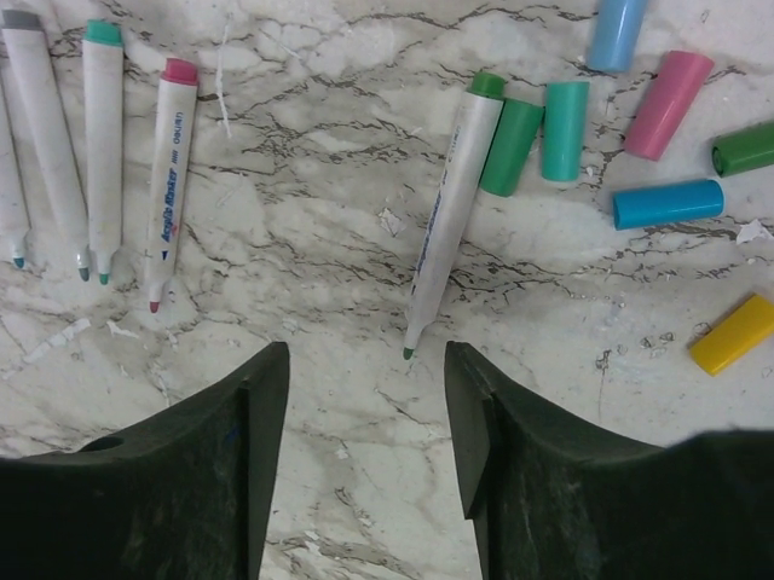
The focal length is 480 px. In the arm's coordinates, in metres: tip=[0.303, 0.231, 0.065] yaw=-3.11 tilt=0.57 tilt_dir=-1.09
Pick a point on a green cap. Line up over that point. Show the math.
Green cap: at (520, 120)
Where the gripper would land: (403, 293)
Error right in the picture ≈ 0.040 m
Error up in the picture ≈ 0.068 m
Picture right, in the arm's axes = (cos(yaw), sin(yaw)) = (cos(-3.11), sin(-3.11)) = (-1.000, -0.032)
Picture up, in the arm's axes = (-sin(yaw), cos(yaw)) = (0.032, -1.000)
Move = error right × picture right + error up × picture up = 0.040 × (-1.000, -0.032) + 0.068 × (0.032, -1.000) = (-0.038, -0.069) m
Goal = tip + move = (0.303, 0.231) + (-0.038, -0.069) = (0.265, 0.162) m
Distance to move = √((-0.038)² + (-0.069)²) = 0.079 m
Already lined up (within 0.02 m)? 0.079 ≥ 0.02, so no
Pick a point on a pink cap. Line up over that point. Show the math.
Pink cap: at (683, 73)
Where the gripper would land: (403, 293)
Error right in the picture ≈ 0.085 m
Error up in the picture ≈ 0.081 m
Picture right, in the arm's axes = (cos(yaw), sin(yaw)) = (cos(-3.11), sin(-3.11)) = (-1.000, -0.032)
Picture up, in the arm's axes = (-sin(yaw), cos(yaw)) = (0.032, -1.000)
Move = error right × picture right + error up × picture up = 0.085 × (-1.000, -0.032) + 0.081 × (0.032, -1.000) = (-0.082, -0.084) m
Goal = tip + move = (0.303, 0.231) + (-0.082, -0.084) = (0.221, 0.147) m
Distance to move = √((-0.082)² + (-0.084)²) = 0.117 m
Already lined up (within 0.02 m)? 0.117 ≥ 0.02, so no
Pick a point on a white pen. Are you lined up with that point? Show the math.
White pen: at (22, 33)
Where the gripper would land: (403, 293)
Error right in the picture ≈ -0.148 m
Error up in the picture ≈ 0.098 m
Picture right, in the arm's axes = (cos(yaw), sin(yaw)) = (cos(-3.11), sin(-3.11)) = (-1.000, -0.032)
Picture up, in the arm's axes = (-sin(yaw), cos(yaw)) = (0.032, -1.000)
Move = error right × picture right + error up × picture up = -0.148 × (-1.000, -0.032) + 0.098 × (0.032, -1.000) = (0.151, -0.093) m
Goal = tip + move = (0.303, 0.231) + (0.151, -0.093) = (0.454, 0.138) m
Distance to move = √(0.151² + (-0.093)²) = 0.177 m
Lined up (within 0.02 m)? 0.177 ≥ 0.02, so no
